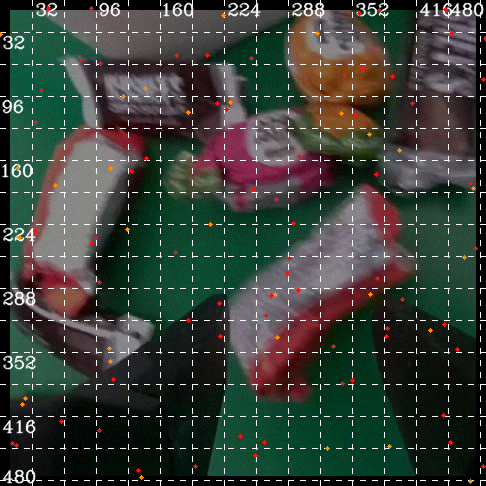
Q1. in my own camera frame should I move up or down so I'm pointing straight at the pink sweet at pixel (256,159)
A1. Up

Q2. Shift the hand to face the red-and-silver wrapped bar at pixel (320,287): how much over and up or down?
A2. Right: 0.005 m / up: 0.005 m

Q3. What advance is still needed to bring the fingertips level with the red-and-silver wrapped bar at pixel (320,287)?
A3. 0.006 m

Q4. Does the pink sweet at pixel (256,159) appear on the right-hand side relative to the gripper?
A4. No

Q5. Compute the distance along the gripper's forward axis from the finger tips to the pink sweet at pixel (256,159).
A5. 0.038 m

